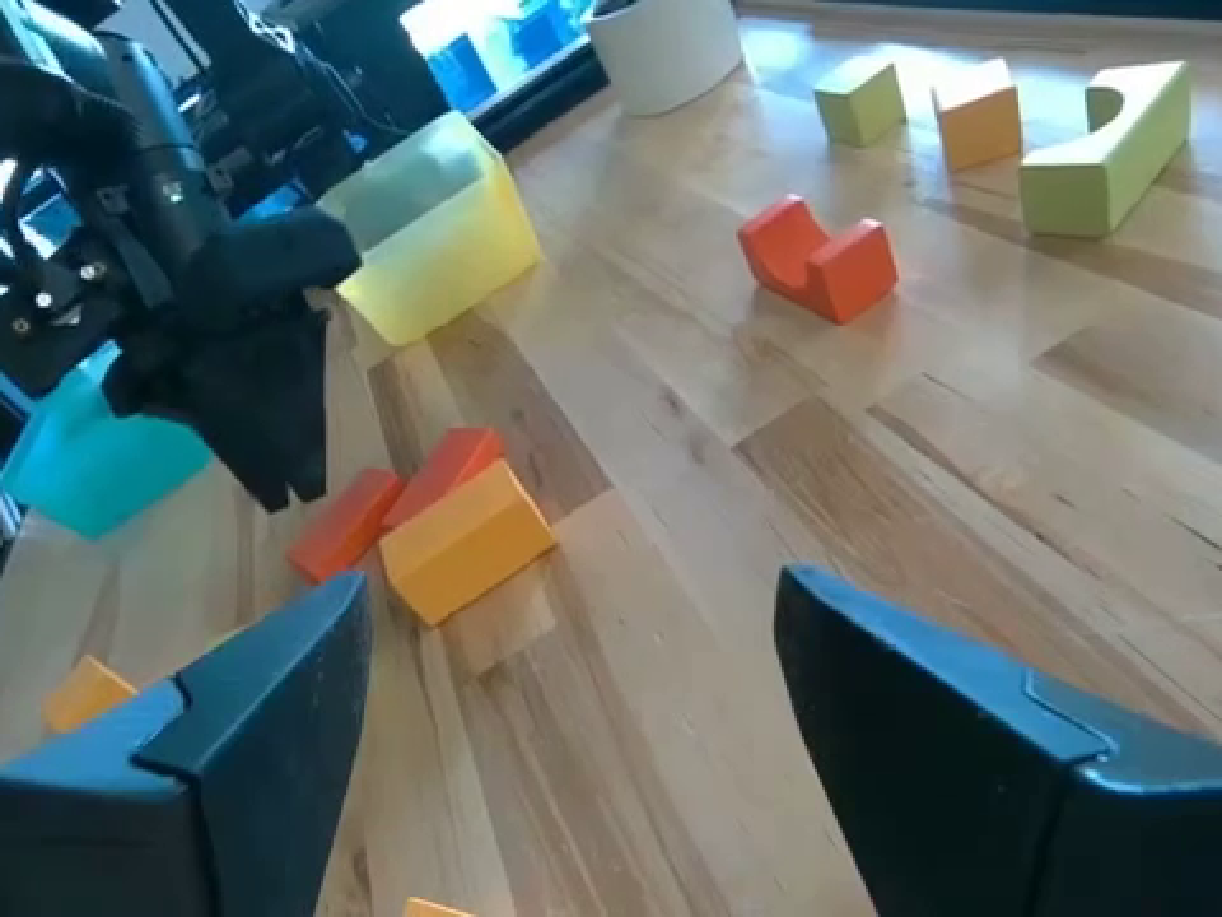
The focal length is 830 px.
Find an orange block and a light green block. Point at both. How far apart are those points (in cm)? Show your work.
Orange block: pixel (831, 276), depth ≈ 32.1 cm
Light green block: pixel (1085, 177), depth ≈ 28.1 cm
Offset across the image ≈ 7.7 cm
Depth offset = 32.1 − 28.1 = 4.0 cm
Distance = √(offset across the image² + depth offset²) = √(7.7² + 4.0²) = 8.7 cm
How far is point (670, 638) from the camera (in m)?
0.266
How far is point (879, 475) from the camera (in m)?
0.271
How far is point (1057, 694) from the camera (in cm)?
7.0
